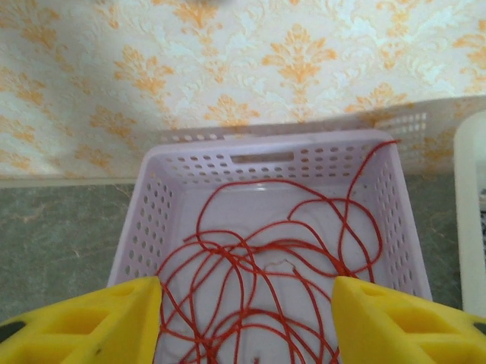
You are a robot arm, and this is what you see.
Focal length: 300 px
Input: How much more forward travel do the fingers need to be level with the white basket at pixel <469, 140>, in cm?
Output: About 15.5 cm.
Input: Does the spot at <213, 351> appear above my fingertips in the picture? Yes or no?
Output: No.
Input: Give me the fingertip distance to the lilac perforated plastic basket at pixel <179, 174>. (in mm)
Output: About 274 mm.
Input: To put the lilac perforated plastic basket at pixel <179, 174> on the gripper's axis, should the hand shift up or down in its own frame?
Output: Down.
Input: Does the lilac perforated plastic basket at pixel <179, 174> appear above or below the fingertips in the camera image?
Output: Above.
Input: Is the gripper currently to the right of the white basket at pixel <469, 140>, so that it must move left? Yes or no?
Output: No.
